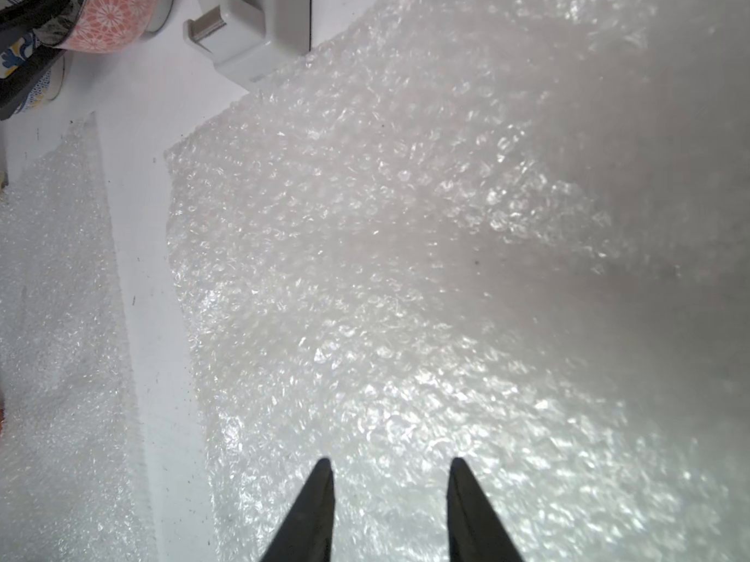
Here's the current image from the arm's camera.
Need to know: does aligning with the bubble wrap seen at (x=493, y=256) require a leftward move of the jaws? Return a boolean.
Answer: False
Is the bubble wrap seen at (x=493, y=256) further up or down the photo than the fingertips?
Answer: Up
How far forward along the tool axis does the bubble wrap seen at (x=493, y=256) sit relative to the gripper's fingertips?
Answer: 0.073 m
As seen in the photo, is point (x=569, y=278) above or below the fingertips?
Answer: Above
